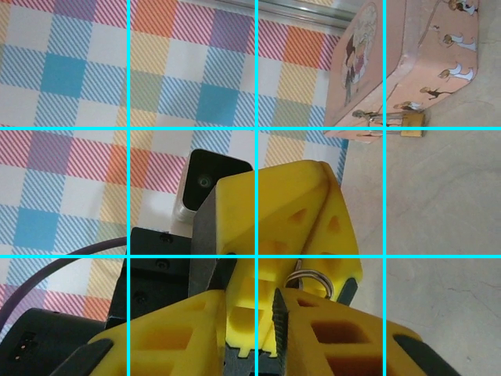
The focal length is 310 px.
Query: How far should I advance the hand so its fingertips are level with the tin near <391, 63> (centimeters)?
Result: Approx. 30.3cm
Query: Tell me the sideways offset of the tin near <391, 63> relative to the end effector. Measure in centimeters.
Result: Right: 16.0cm
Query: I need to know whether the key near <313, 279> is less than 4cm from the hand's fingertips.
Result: Yes
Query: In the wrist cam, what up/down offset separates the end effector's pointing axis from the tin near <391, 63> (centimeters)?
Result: Up: 4.7cm
